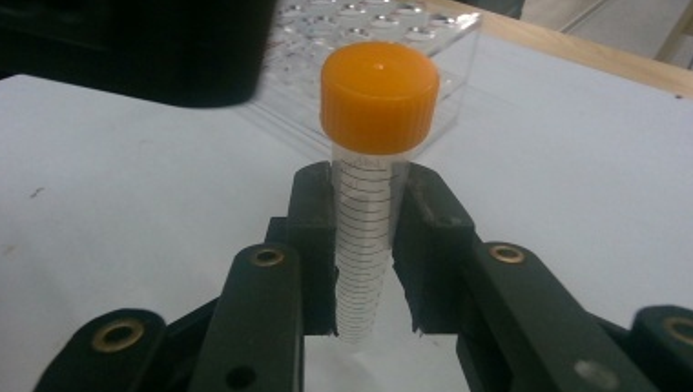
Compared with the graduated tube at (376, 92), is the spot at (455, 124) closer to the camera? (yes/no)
No.

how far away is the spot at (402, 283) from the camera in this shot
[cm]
9.1

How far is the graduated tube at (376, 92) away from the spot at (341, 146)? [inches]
0.5

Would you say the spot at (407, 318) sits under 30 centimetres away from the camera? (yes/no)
Yes.

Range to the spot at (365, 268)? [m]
0.097

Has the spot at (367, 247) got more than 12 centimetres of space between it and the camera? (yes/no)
No.

